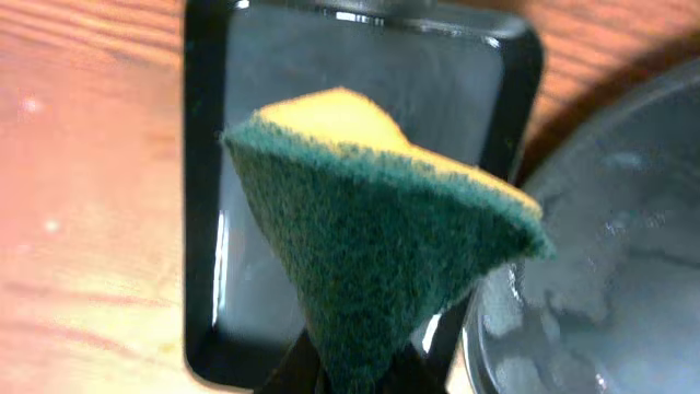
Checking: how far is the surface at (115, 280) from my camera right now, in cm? 28.0 centimetres
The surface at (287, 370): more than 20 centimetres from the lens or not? No
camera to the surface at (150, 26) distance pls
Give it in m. 0.220 metres
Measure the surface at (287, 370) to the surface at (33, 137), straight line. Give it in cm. 29.2 centimetres
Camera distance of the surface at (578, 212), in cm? 23.7 centimetres
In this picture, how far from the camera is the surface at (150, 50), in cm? 22.4 centimetres
